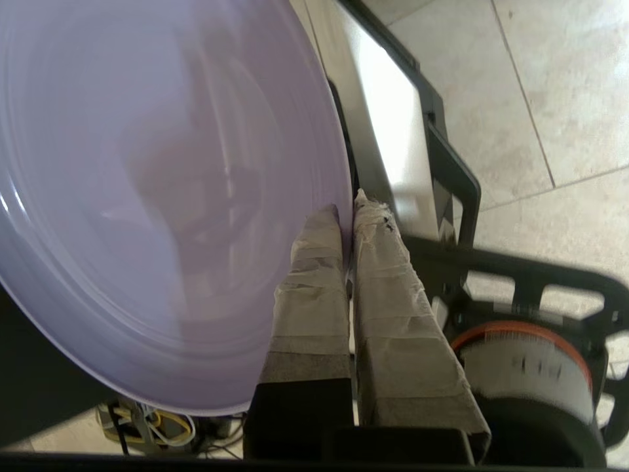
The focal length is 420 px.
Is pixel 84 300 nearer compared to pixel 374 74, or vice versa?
pixel 84 300

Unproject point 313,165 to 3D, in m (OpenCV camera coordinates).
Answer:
(0.000, -0.026, 0.158)

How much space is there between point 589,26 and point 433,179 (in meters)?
0.310

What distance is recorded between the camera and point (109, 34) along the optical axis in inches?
6.99

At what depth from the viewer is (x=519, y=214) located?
684 mm

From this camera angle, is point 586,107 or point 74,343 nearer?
point 74,343

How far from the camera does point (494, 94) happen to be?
0.627 metres

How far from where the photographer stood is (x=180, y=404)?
0.617 ft

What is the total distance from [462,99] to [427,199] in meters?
0.250

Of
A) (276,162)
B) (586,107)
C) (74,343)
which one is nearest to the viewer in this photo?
(276,162)

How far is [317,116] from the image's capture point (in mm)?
144

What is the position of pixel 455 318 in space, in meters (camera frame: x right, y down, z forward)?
(0.096, 0.056, 0.287)

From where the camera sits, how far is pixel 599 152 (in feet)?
1.986

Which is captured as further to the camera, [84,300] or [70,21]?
[84,300]

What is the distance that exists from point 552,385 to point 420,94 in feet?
1.097

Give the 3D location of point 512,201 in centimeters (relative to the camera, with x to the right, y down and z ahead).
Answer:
(32.0, -5.5, 67.9)

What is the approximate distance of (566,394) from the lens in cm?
21.7

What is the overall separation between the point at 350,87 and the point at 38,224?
13.34 inches

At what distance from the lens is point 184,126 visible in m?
0.190

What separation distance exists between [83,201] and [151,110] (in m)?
0.061

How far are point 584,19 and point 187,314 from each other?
62.8 cm

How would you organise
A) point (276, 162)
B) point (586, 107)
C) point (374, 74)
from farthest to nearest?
point (586, 107), point (374, 74), point (276, 162)

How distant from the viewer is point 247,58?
0.516ft
